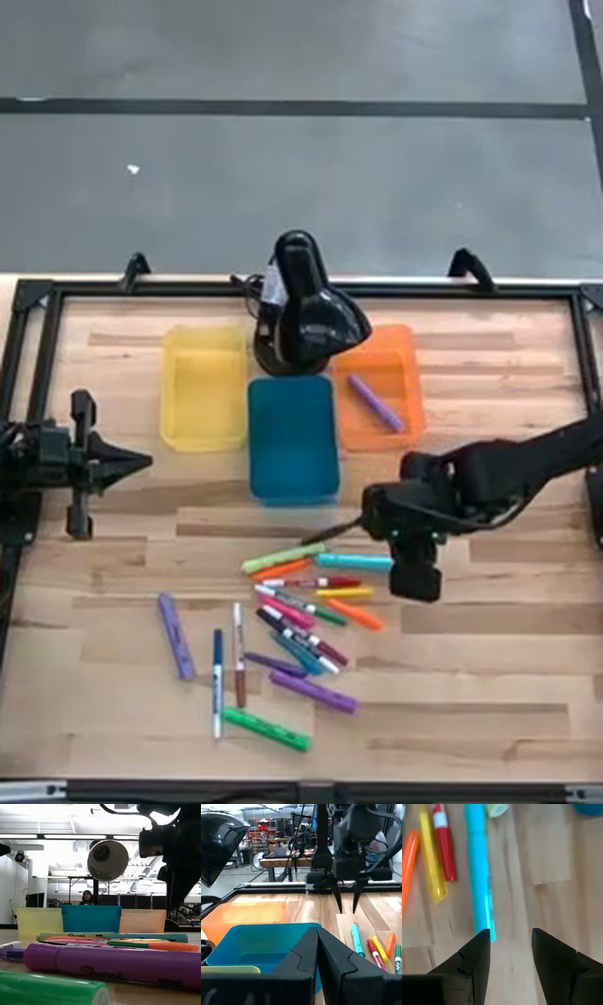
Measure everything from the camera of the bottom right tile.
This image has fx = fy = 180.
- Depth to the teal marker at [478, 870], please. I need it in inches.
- 5.9 inches
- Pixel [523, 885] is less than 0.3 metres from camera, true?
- yes
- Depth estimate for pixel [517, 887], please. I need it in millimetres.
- 168 millimetres
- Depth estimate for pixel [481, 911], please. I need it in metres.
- 0.152 metres
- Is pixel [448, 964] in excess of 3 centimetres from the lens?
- yes
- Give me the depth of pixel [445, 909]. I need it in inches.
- 6.7 inches
